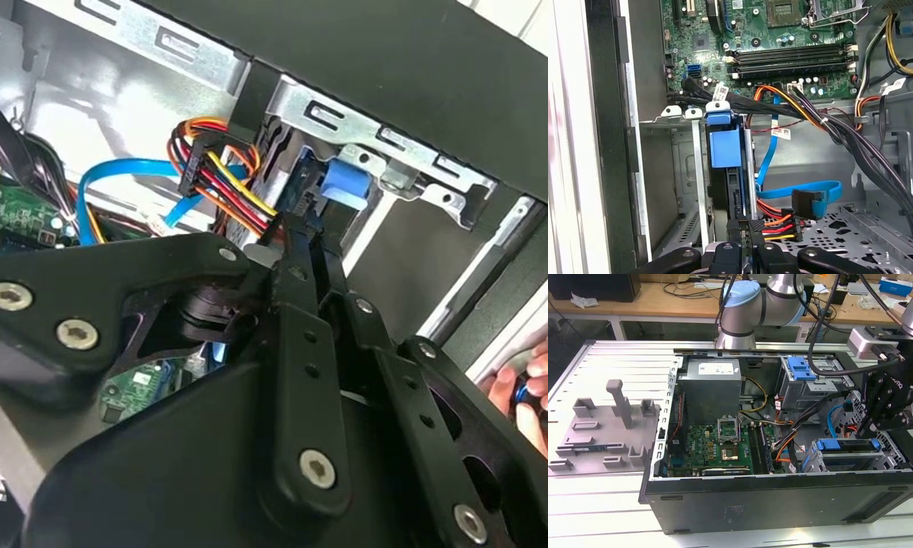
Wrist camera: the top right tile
Measure how far the point at (787, 67) and the disk at (725, 146) are from each other.
Answer: about 172 millimeters
Kindly provide the distance between the point at (720, 173) and the point at (565, 75).
Answer: about 309 millimeters
How far off is the disk at (725, 146) from whoever took this picture?
Answer: about 173 millimeters
Distance of the point at (734, 133) relative to the point at (664, 100)?
Answer: about 146 millimeters
The point at (713, 265) is how far from the point at (865, 46)?
Answer: about 330 millimeters
